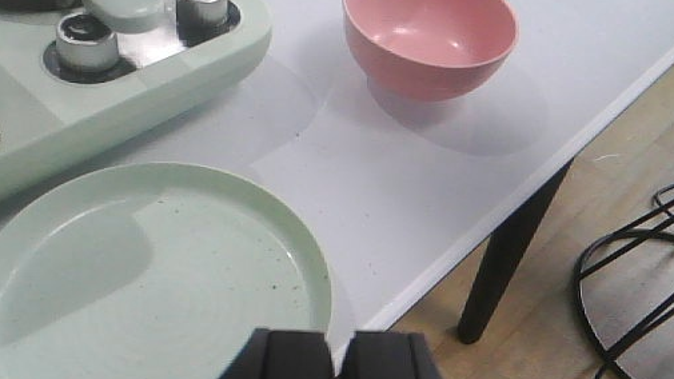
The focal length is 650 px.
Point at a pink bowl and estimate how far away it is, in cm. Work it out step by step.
Location: (429, 31)
Edge pixels: (346, 32), (517, 32)
Size in pixels = 517 − 346 = 171 px
True size ≈ 13.3 cm
Depth = focal length × true size / size in pixels = 650 × 13.3 / 171 = 50.6 cm
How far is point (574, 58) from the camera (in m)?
0.59
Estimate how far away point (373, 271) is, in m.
0.41
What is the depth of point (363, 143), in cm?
47.7
